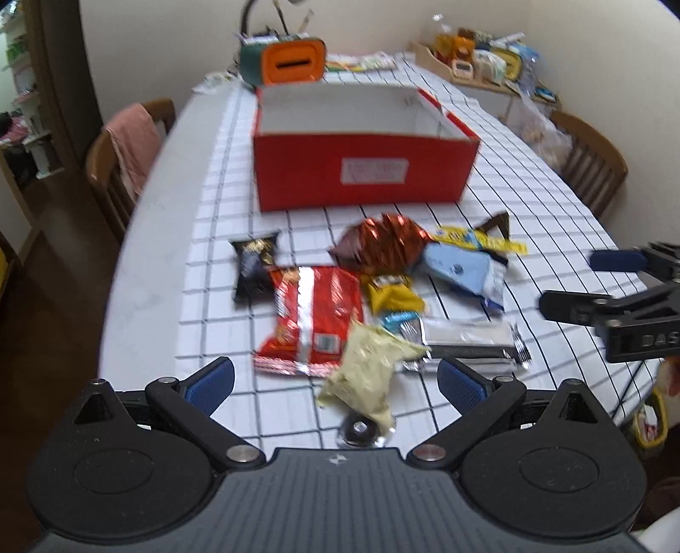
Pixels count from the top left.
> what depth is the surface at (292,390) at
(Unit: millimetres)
In camera coordinates, the surface at (292,390) has a depth of 255 mm.
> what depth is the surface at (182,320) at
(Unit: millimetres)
In camera coordinates, the surface at (182,320) has a depth of 290 mm.
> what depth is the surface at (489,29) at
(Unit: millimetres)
In camera coordinates, the surface at (489,29) has a depth of 936 mm.
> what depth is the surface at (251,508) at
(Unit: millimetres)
In camera coordinates, the surface at (251,508) has a depth of 43 mm.
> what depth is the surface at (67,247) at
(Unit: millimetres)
In camera coordinates, the surface at (67,247) has a depth of 1395 mm.
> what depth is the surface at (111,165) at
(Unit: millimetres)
In camera coordinates, the surface at (111,165) has a depth of 556 mm.
